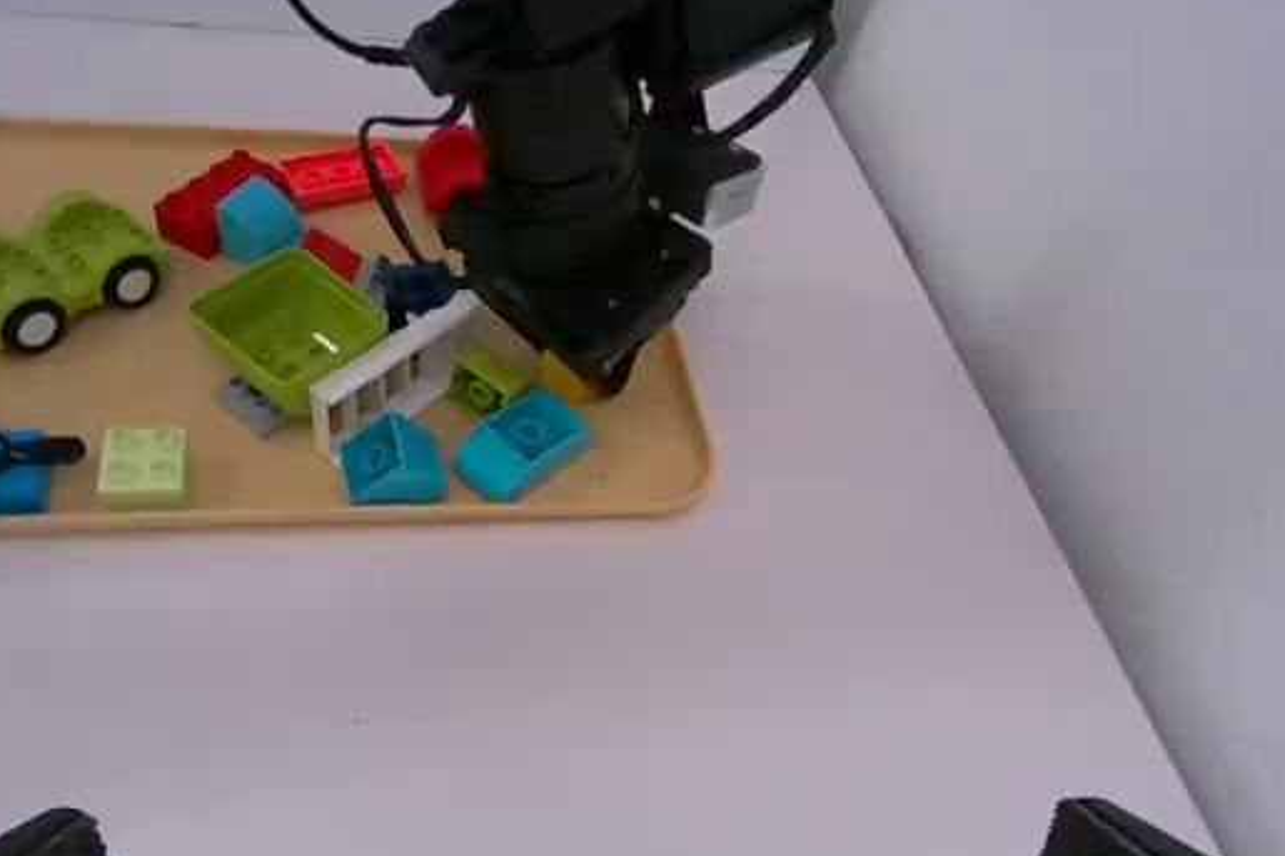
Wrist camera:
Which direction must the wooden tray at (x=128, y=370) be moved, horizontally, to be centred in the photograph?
Right

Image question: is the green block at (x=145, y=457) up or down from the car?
Down

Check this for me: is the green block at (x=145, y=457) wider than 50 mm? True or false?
False

